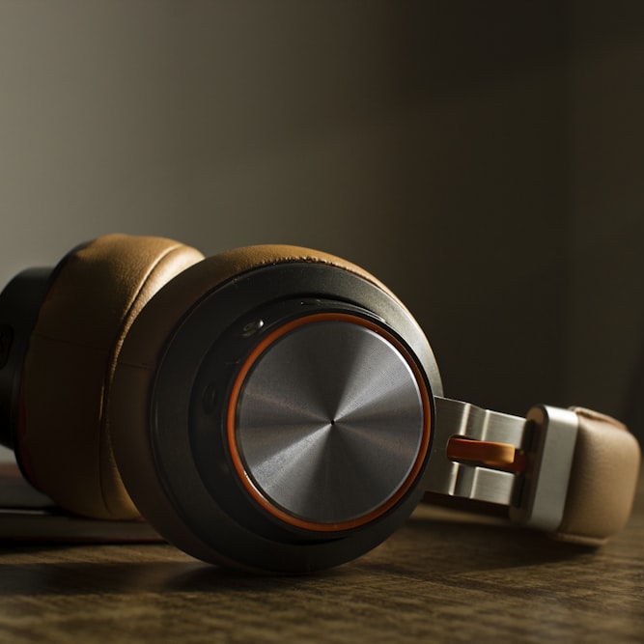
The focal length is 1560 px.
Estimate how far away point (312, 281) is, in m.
0.414
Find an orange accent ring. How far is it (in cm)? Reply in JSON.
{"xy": [233, 421], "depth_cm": 39.4}
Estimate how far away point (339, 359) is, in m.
0.404
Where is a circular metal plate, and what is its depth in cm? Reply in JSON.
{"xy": [329, 422], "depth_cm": 40.2}
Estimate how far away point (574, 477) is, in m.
0.476
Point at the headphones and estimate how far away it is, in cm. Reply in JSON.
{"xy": [265, 408], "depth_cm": 39.7}
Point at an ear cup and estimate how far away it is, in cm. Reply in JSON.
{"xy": [198, 407], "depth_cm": 39.8}
